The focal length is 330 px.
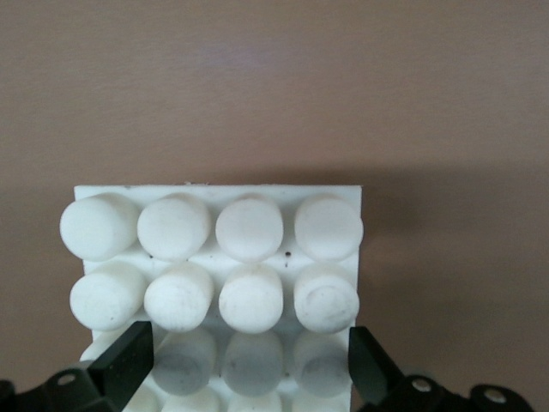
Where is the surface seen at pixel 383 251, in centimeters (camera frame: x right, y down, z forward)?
(5.0, 2.0, 15.5)

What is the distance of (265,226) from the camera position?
0.400 feet

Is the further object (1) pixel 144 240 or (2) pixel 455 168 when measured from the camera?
(2) pixel 455 168

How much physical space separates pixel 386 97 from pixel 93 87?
0.128 m

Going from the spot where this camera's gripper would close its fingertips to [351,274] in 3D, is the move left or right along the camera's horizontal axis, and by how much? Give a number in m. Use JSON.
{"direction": "right", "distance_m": 0.041}

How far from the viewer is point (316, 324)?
0.128 meters

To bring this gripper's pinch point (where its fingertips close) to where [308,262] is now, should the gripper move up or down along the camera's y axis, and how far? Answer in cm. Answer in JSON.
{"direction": "up", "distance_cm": 3.7}

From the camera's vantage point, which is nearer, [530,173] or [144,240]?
[144,240]

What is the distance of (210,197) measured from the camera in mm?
134

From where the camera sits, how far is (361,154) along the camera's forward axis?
147mm

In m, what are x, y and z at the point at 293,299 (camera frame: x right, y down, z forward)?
(0.007, 0.037, 0.133)

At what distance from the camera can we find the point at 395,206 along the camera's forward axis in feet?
0.508

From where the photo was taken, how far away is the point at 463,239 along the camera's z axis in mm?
154

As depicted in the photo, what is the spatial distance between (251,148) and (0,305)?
0.153 meters

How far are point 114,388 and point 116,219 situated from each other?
0.195 feet

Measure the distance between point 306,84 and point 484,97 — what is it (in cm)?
7.7

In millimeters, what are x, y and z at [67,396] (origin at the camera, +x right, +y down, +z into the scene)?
(-61, 55, 95)

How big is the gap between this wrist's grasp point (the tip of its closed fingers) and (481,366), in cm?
11.6

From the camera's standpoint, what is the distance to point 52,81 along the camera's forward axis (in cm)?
14.5

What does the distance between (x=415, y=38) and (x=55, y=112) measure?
16.1 cm

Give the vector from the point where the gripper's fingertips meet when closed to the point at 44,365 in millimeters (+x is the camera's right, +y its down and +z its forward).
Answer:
(-113, 24, 11)

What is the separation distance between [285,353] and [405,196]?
9.0 centimetres

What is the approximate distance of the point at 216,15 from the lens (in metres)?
0.138

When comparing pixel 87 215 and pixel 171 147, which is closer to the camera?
pixel 87 215

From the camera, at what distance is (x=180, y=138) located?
14.8 centimetres
